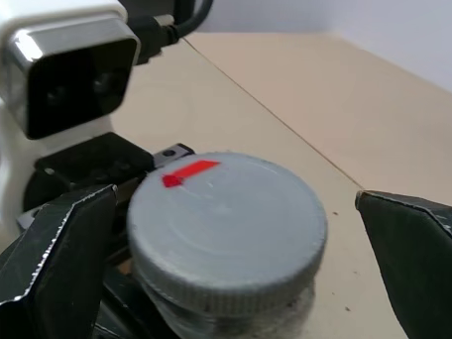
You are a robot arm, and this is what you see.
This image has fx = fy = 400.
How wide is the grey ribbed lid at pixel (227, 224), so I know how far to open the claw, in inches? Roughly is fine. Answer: Close to 2in.
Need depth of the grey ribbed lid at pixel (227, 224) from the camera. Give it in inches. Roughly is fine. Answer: That's 4in.
